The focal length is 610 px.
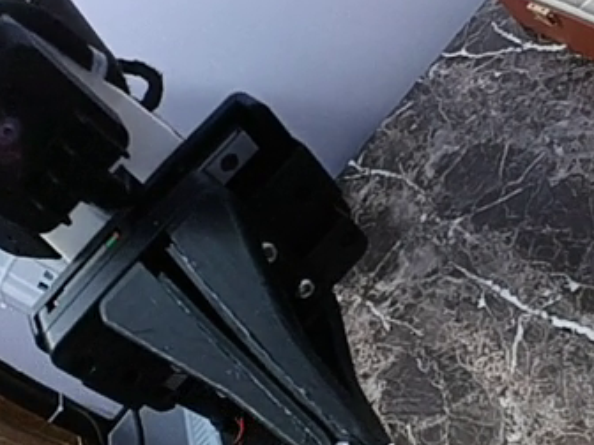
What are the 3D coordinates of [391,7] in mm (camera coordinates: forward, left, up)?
(679, -109, 254)

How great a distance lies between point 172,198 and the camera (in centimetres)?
16.8

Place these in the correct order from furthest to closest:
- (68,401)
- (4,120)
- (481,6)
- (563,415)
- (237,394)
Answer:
(68,401) → (481,6) → (563,415) → (237,394) → (4,120)

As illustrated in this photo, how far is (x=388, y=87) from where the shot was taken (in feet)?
2.338

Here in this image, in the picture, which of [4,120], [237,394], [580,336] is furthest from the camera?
[580,336]

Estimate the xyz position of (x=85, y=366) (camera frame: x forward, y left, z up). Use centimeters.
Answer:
(16.8, 6.2, -4.2)

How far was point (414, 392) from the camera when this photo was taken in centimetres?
39.9

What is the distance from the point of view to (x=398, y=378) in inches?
16.52

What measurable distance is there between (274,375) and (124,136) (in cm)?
6.6

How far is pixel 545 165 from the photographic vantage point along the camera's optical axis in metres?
0.421

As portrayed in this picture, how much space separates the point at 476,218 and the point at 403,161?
14.7 cm

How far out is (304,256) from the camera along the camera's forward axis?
19.3 cm

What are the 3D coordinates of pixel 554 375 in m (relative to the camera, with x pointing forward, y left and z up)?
(0.318, -0.145, -0.089)

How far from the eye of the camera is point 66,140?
0.127 metres

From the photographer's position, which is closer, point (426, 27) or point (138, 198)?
point (138, 198)

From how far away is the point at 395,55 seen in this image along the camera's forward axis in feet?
2.299

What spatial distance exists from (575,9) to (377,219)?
0.261 metres

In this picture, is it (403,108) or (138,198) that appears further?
(403,108)

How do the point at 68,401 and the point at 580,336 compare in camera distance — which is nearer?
the point at 580,336

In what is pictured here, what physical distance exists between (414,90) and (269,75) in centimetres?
16.5

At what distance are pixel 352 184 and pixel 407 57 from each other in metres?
0.189

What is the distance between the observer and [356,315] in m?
0.504

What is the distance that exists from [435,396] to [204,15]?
0.465m
